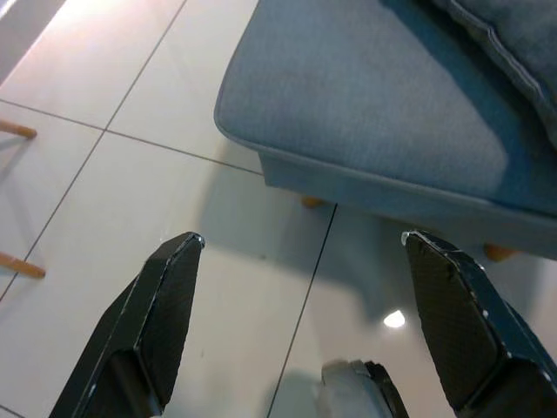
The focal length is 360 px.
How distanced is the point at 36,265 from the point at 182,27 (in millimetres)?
680

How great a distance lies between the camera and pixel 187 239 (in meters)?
0.100

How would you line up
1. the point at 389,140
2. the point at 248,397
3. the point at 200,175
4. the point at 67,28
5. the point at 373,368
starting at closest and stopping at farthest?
1. the point at 389,140
2. the point at 373,368
3. the point at 248,397
4. the point at 200,175
5. the point at 67,28

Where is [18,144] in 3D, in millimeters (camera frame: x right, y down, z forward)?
(-649, -160, 863)

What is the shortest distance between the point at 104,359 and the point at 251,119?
1.122 ft

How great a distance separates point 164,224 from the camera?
0.737 meters

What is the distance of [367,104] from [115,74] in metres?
0.775

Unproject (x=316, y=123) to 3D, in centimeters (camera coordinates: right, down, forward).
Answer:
(3.4, -8.9, 36.3)

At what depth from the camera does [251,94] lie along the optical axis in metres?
0.388

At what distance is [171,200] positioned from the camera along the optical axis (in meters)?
0.759

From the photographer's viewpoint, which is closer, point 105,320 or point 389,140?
point 105,320

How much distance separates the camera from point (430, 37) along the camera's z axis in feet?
1.215

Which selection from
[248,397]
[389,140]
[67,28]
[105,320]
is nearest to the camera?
[105,320]

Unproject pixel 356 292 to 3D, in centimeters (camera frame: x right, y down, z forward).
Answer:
(13.5, 15.2, 65.7)

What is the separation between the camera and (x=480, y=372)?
7.0 cm

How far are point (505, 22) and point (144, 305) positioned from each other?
367mm

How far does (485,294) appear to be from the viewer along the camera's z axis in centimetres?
7.6

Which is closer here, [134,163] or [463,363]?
[463,363]

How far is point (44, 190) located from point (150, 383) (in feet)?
2.962

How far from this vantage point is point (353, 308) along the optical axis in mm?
648

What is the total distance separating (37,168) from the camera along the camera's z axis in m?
0.831

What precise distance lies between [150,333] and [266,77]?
0.361 meters

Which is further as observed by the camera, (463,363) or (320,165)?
(320,165)
